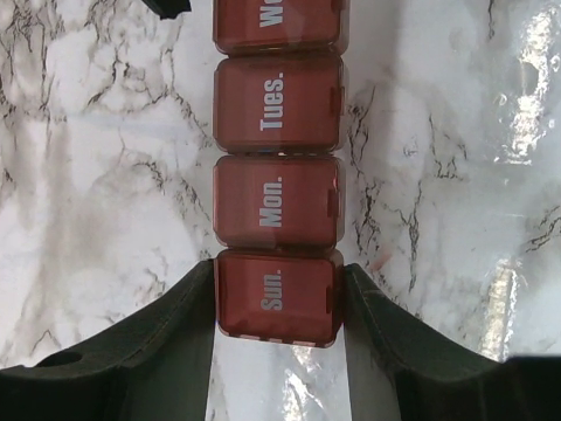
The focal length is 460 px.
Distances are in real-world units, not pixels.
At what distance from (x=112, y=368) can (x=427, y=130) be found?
0.166 meters

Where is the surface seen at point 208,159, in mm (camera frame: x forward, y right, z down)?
(219, -34, -24)

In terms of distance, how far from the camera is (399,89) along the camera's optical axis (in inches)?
7.85

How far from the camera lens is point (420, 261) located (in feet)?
0.642

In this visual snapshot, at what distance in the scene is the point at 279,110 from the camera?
0.434 ft

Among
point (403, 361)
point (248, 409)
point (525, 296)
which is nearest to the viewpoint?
point (403, 361)

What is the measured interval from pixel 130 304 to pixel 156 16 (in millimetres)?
142

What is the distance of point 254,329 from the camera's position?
139mm

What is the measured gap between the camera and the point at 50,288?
0.780 feet

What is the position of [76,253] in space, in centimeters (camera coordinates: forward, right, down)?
(23.5, -10.3, 2.2)

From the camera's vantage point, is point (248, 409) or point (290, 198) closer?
point (290, 198)

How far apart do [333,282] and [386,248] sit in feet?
0.245

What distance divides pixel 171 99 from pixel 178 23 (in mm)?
37

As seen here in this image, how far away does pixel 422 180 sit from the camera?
19.6 cm

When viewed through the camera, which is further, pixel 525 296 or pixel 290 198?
pixel 525 296

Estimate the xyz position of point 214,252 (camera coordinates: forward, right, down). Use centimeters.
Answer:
(21.8, -3.1, 2.0)

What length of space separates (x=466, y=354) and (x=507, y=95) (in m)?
0.149

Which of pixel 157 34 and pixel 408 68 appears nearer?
pixel 408 68

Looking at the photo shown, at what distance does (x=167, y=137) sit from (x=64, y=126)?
0.057 metres

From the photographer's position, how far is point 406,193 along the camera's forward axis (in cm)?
19.8

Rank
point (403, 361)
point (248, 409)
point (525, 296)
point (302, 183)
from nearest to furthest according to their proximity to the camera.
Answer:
1. point (403, 361)
2. point (302, 183)
3. point (525, 296)
4. point (248, 409)

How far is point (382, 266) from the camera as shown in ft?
0.654

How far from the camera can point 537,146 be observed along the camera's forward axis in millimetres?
186
